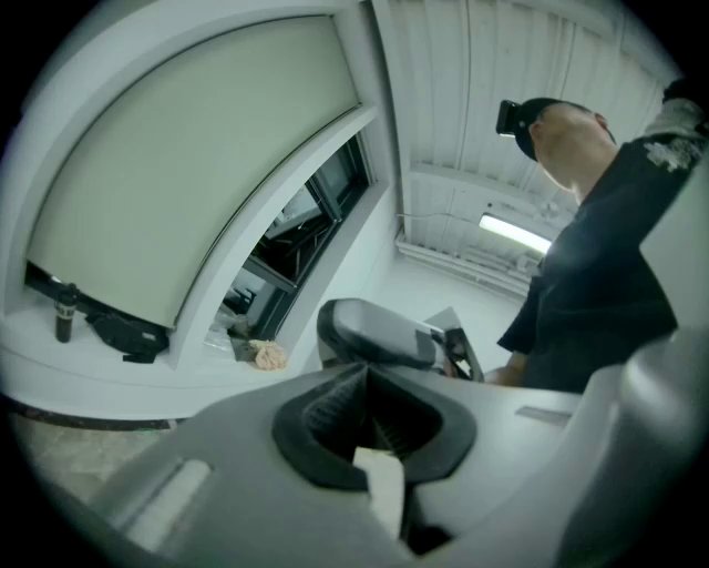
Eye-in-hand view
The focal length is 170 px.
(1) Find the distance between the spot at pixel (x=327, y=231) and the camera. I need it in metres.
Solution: 1.500m
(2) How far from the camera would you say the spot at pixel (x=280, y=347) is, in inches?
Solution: 46.8in
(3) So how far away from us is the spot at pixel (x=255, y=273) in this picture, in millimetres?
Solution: 1009mm
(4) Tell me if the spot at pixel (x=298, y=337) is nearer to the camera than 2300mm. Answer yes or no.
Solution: yes
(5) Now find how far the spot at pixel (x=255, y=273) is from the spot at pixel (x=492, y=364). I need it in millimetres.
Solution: 3074mm
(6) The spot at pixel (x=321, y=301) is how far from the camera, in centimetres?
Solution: 133.8cm
